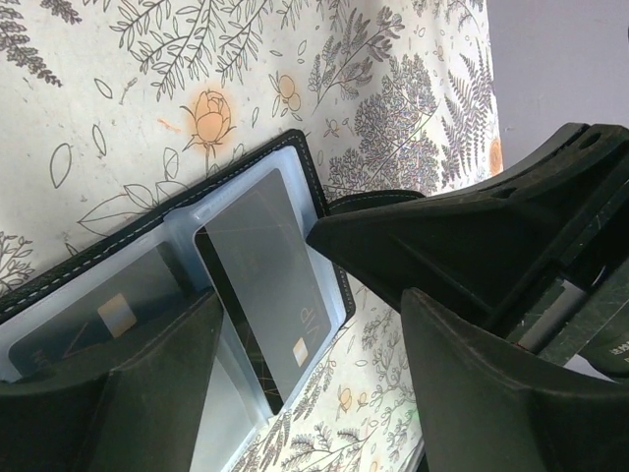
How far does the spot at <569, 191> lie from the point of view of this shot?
About 14.9 cm
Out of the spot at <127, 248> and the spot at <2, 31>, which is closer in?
The spot at <2, 31>
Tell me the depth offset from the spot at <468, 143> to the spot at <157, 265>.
About -22.8 cm
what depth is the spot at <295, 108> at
About 19.0 cm
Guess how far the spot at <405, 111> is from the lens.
About 27.1 cm
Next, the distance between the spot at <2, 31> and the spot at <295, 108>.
About 11.0 cm
